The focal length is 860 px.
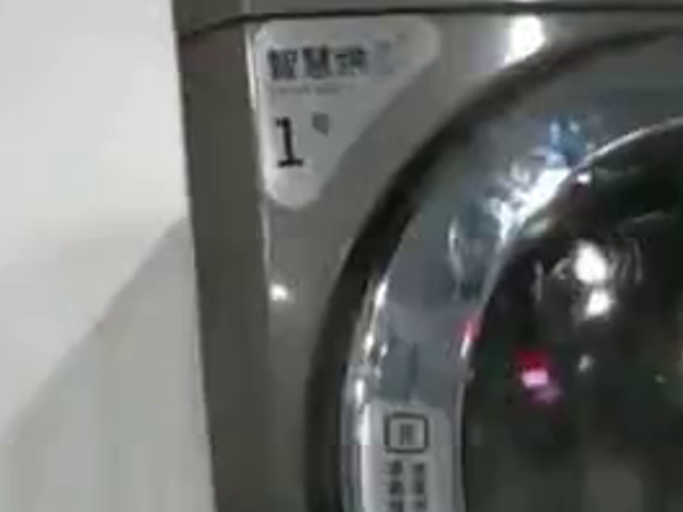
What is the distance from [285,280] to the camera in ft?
1.689

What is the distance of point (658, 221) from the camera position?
576mm

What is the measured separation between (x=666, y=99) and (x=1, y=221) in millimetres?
935

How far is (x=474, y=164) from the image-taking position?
523 mm

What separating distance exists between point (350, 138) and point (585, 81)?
15.4 centimetres

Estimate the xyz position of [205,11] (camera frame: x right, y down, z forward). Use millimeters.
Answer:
(-84, -151, 559)

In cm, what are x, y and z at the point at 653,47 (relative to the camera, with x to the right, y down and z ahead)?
(20.4, -13.4, 56.3)

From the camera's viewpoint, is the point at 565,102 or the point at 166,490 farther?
the point at 166,490

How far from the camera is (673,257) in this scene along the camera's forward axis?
0.581m

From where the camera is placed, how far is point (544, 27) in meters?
0.580

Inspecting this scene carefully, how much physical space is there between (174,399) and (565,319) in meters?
0.730

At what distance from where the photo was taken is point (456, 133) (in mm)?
536

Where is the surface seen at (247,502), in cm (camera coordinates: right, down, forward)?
(-5.5, 14.6, 49.4)

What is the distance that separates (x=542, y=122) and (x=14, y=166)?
90.0 centimetres

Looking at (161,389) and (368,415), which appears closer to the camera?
(368,415)

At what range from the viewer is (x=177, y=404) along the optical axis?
1.166 meters

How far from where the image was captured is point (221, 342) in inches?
20.41

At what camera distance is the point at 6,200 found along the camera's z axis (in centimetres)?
121.1

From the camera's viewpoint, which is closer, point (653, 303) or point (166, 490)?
point (653, 303)

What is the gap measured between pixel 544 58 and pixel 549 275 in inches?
5.61

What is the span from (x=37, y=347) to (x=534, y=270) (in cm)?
81.9
